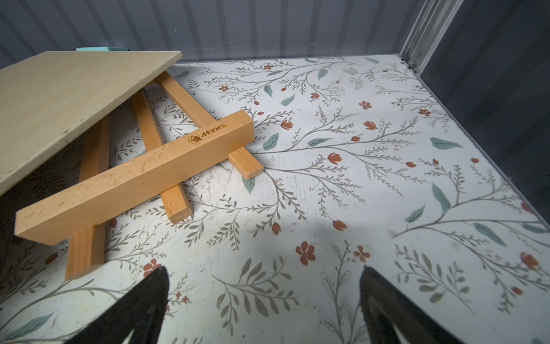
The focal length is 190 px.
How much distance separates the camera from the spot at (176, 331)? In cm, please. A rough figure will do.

13

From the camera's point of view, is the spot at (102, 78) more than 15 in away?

Nope.

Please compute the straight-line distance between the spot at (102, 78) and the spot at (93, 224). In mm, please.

168

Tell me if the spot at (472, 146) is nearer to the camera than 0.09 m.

Nope.

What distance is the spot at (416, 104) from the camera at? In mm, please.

269

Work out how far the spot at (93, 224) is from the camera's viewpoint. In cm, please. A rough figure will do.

17

